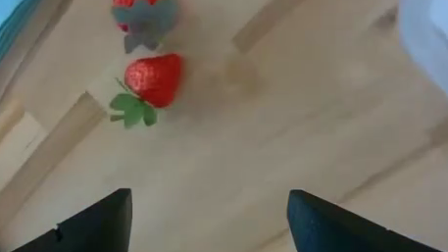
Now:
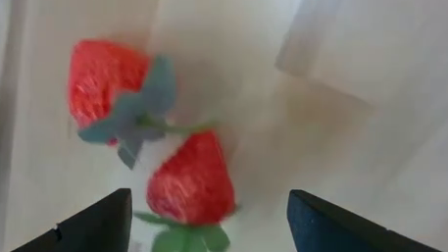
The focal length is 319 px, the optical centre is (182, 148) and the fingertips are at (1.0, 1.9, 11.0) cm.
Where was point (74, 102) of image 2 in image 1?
out of view
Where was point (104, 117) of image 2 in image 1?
[127, 8]
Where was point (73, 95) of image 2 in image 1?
out of view
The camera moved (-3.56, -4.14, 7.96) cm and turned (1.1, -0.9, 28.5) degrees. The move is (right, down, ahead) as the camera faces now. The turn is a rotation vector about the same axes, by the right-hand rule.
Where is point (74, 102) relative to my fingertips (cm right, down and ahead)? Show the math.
In image 1: out of view, so can't triangulate
Depth by eye ≈ 9.8 cm
Right of the camera = (x - centre x) × depth / focal length = (74 - 182) × 9.8 / 319 = -3.3 cm
Down from the camera = (y - centre y) × depth / focal length = (102 - 148) × 9.8 / 319 = -1.4 cm
From the fingertips = (right, down, depth) - fingertips = (-3.3, -1.4, 9.8) - (1.0, 1.9, 11.0) = (-4.3, -3.3, -1.2) cm
If I closed now, would that point be between the fingertips? no
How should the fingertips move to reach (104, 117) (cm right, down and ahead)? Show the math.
In image 1: (127, 8)
Lens distortion: small
With the camera's turn undone = (127, 8) rotated by (-1.1, 0.9, -28.5) degrees = (74, 57)
Shift in y = 57 - 117 = -60 px
Pixels from centre = 57 - 148 = -91 px
Depth = (focal length × move down - pixels from centre × move ahead) / shift = (319 × (-4.14) - (-91) × 7.96) / (-60) = (-1320.66 - (-724.36)) / (-60) = -596.3 / (-60) = 9.9 cm
Right of the camera = (x - centre x) × depth / focal length = (104 - 182) × 9.9 / 319 = -2.4 cm
Down from the camera = (y - centre y) × depth / focal length = (117 - 148) × 9.9 / 319 = -1.0 cm
From the fingertips = (right, down, depth) - fingertips = (-2.4, -1.0, 9.9) - (1.0, 1.9, 11.0) = (-3.4, -2.9, -1.1) cm
If I closed now, would that point be between the fingertips? no
